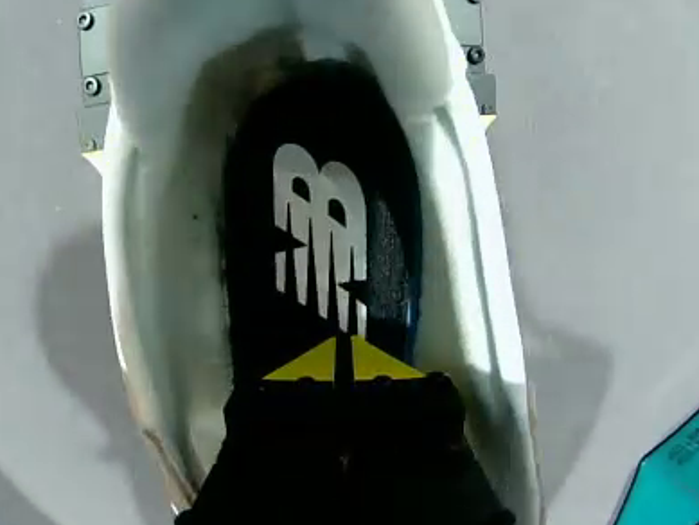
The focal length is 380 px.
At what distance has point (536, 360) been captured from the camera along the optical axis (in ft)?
0.58

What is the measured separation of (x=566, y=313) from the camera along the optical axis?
0.17 m

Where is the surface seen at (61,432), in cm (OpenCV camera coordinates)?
(-15.3, 10.1, 14.9)

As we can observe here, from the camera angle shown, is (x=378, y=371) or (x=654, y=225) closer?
(x=378, y=371)

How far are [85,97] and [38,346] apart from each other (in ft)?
0.44

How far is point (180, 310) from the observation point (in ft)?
0.28

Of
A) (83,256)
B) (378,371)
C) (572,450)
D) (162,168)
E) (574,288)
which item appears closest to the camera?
(162,168)

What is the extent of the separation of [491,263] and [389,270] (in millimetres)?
47

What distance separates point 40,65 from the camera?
11.6cm

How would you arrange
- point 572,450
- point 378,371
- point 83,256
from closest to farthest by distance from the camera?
point 378,371
point 83,256
point 572,450

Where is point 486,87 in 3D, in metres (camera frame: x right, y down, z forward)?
(0.042, -0.052, 0.101)

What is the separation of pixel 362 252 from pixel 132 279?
0.06 metres

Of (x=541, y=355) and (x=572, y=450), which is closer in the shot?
(x=541, y=355)

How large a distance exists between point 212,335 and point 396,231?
61 mm

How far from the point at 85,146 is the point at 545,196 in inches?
7.22

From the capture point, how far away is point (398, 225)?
0.10 m

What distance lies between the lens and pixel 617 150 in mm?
163

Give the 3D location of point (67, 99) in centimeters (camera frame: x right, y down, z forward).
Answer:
(-12.5, -6.6, 12.2)

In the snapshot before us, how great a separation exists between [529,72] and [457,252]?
13.6cm

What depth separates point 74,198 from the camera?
5.17 inches

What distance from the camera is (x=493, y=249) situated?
0.06 metres

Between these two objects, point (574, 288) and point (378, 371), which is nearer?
point (378, 371)

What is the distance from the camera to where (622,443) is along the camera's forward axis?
209 mm
